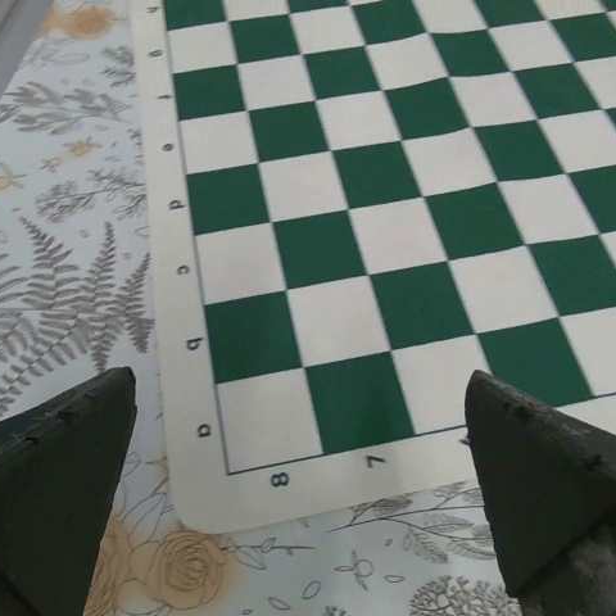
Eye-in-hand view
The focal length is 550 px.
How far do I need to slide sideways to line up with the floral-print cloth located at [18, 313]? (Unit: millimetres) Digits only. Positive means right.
-124
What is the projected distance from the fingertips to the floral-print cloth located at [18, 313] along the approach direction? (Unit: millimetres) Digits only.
75
